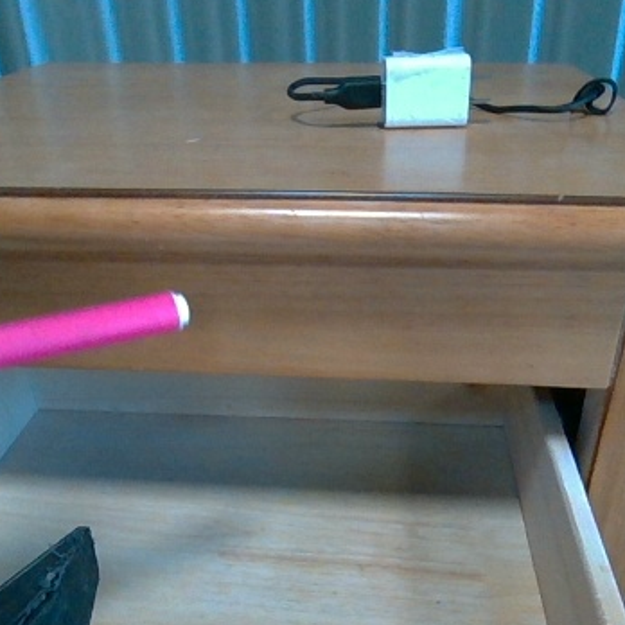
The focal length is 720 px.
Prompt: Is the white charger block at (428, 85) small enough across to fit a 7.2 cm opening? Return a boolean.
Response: True

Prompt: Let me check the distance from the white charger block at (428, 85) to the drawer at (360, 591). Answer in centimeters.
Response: Just about 27.5 cm.

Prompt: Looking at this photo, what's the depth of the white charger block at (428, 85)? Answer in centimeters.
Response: It's roughly 38.4 cm from the lens.

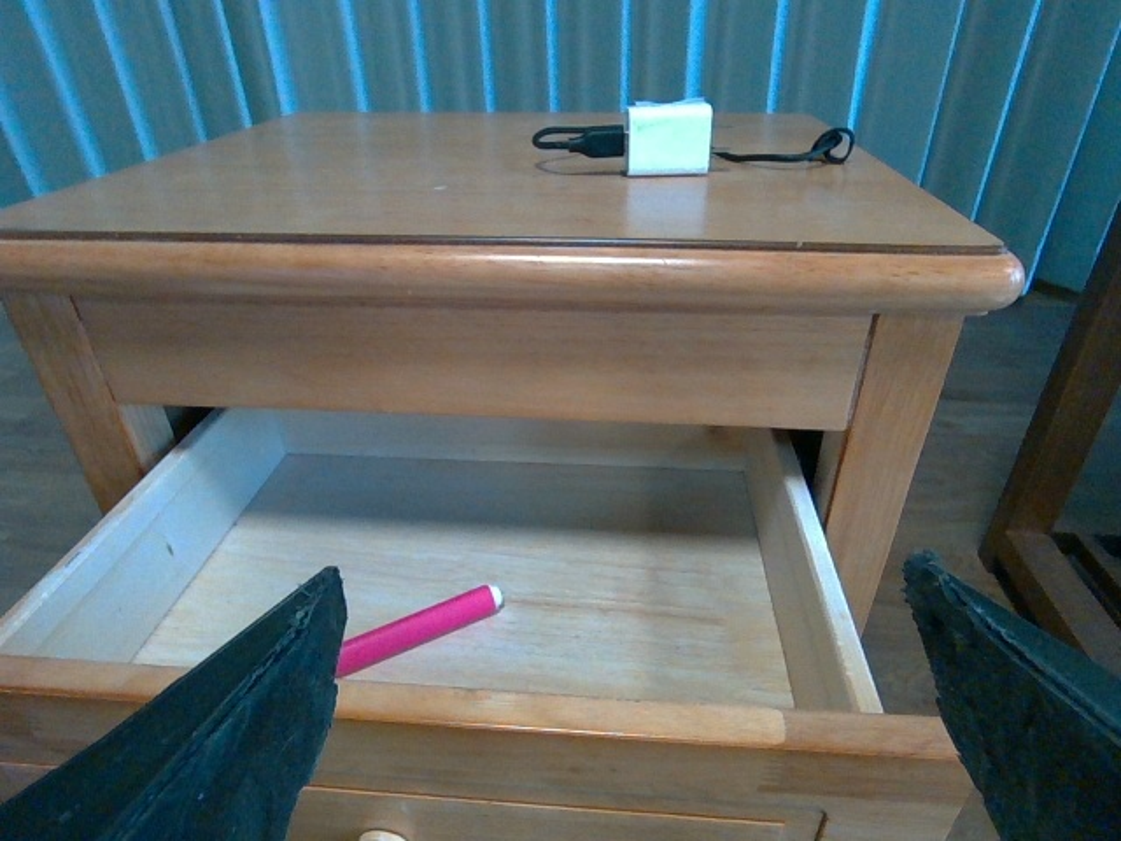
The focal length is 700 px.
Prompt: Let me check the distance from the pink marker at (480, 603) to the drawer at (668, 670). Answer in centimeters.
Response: Just about 10.7 cm.

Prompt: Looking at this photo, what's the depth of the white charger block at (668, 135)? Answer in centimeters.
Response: It's roughly 38.5 cm from the lens.

